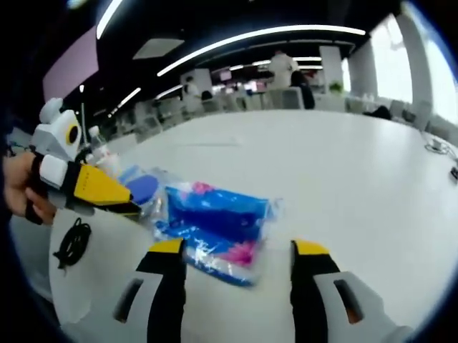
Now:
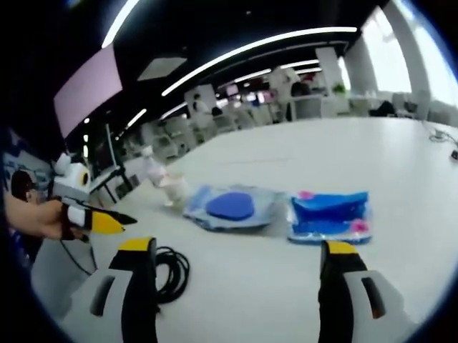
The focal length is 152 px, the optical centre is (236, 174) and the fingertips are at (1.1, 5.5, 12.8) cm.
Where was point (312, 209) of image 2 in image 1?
[187, 208]
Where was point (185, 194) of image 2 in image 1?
[114, 173]
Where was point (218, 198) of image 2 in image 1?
[136, 179]
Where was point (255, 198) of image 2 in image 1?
[161, 183]
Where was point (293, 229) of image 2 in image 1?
[158, 227]
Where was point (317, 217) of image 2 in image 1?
[193, 220]
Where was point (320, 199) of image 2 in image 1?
[212, 197]
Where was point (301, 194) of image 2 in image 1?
[195, 186]
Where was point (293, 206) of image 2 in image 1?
[168, 199]
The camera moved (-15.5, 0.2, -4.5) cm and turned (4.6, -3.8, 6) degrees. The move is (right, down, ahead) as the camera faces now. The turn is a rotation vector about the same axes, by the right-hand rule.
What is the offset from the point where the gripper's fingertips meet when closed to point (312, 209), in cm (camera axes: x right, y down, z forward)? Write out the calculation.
In image 1: (187, 208)
Lens distortion: too large to triangulate
Depth ≈ 20.5 cm
Right of the camera ≈ 11.5 cm
Down from the camera ≈ 5.4 cm
Offset = (right, down, depth) - fingertips = (11.5, 5.4, 20.5) - (1.1, 5.5, 12.8) = (10.4, -0.1, 7.7) cm
Between the fingers? no
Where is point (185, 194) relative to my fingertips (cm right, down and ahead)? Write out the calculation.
In image 1: (114, 173)
Lens distortion: too large to triangulate
Depth ≈ 35.0 cm
Right of the camera ≈ -12.2 cm
Down from the camera ≈ 5.0 cm
Offset = (right, down, depth) - fingertips = (-12.2, 5.0, 35.0) - (1.1, 5.5, 12.8) = (-13.3, -0.5, 22.2) cm
Between the fingers? no
